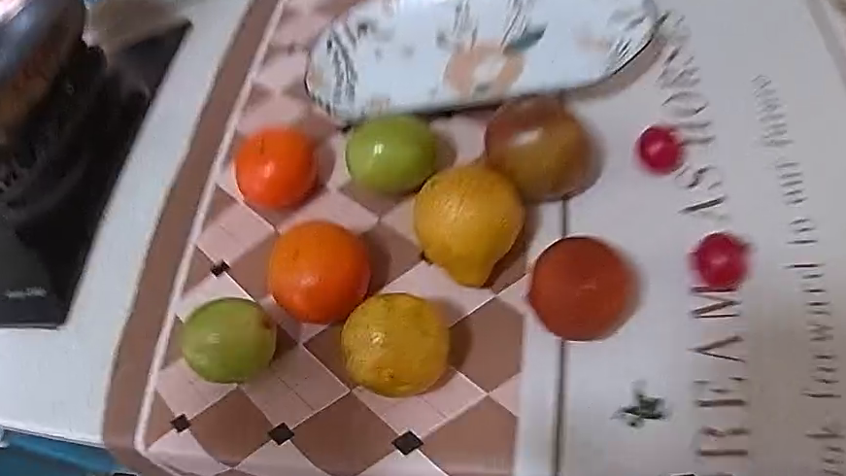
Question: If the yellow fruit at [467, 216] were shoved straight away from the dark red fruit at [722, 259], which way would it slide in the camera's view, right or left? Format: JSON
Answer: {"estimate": "left"}

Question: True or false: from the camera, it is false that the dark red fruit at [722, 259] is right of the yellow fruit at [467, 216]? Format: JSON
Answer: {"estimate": "false"}

